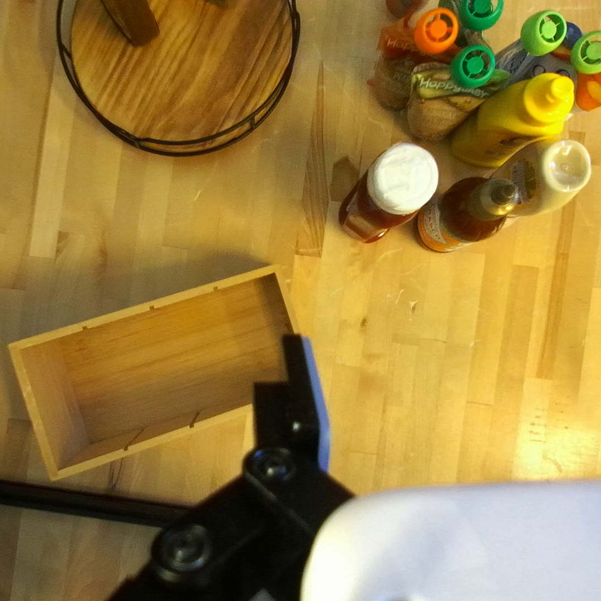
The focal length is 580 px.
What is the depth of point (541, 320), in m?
0.608
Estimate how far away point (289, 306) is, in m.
0.563
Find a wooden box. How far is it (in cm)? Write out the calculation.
Pixel: (138, 374)
Endpoints: (29, 412), (294, 331)
Size in the image = √((294 − 29)² + (412 − 331)²) = 277 px
Real size ≈ 27.0 cm
Distance = focal length × real size / size in the image = 580 × 27.0 / 277 = 56.5 cm
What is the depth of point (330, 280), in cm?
61.7
